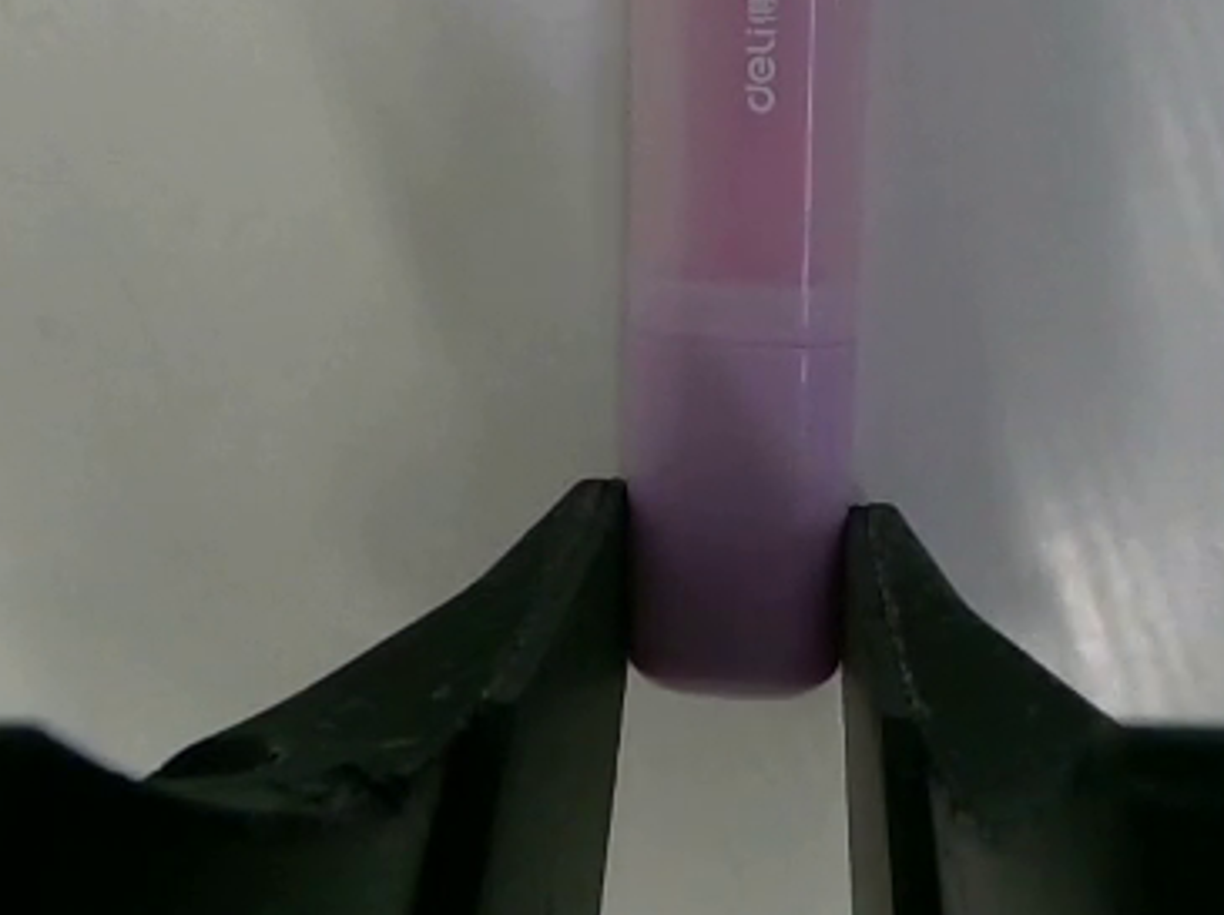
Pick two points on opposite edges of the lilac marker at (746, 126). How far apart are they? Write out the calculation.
Actual size ≈ 2.3 cm
Edges: (633, 124), (861, 130)
Apparent size = √((861 − 633)² + (130 − 124)²) = 228 px
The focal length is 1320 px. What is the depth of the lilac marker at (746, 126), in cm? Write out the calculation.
Distance from the camera = focal length × actual size / apparent size = 1320 × 2.3 / 228 = 13.3 cm
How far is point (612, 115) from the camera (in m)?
0.144
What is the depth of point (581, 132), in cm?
14.4
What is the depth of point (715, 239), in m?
0.130
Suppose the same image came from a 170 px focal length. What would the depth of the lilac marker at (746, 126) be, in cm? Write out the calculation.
Distance from the camera = focal length × actual size / apparent size = 170 × 2.3 / 228 = 1.7 cm
